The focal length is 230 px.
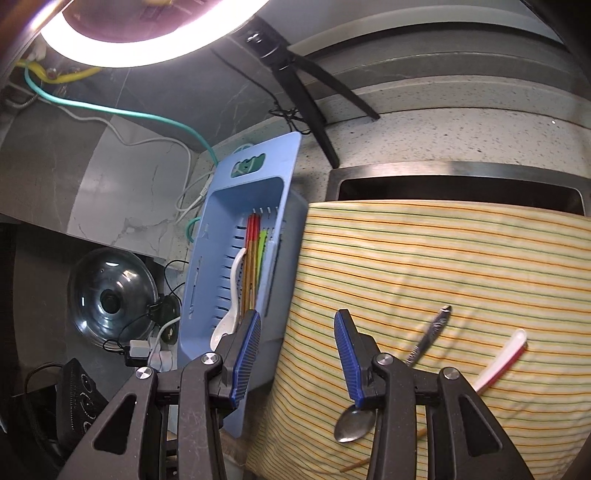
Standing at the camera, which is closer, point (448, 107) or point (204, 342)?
point (448, 107)

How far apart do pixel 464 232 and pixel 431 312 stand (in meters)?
0.076

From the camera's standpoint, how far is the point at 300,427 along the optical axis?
0.208 m

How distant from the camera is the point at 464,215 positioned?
0.160 m

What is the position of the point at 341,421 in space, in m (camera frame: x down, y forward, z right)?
(0.164, 0.181, 0.044)

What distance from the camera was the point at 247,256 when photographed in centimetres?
35.6

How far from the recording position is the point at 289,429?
0.214 meters

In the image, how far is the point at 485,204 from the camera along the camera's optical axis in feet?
0.485

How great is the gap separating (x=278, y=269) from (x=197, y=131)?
0.404m

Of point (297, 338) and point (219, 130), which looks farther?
point (219, 130)

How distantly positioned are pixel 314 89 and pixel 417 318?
0.327 meters

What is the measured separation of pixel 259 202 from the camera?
338 mm

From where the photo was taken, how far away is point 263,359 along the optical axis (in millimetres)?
242

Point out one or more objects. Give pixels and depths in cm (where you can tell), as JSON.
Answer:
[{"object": "glass lid", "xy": [110, 295]}, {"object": "speckled counter", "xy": [443, 129], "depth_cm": 21.5}]

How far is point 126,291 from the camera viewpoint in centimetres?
52.5

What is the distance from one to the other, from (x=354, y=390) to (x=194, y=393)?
0.187 feet

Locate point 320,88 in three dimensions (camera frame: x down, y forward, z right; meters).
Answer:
(-0.247, 0.268, 0.034)

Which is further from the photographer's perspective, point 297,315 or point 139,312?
point 139,312
